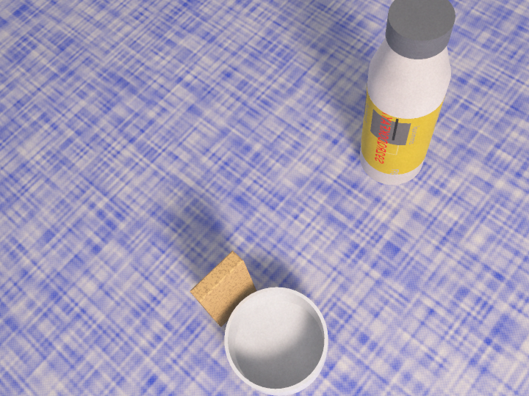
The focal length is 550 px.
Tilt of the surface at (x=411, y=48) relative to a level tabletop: 90°
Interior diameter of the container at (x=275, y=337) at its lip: 5cm
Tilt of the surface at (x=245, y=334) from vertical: 90°
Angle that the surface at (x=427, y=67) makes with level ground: 73°
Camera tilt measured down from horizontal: 64°
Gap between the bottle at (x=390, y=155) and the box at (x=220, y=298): 11cm
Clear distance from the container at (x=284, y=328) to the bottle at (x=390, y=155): 10cm
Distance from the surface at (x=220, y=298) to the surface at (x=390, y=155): 13cm
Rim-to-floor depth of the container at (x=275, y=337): 2cm
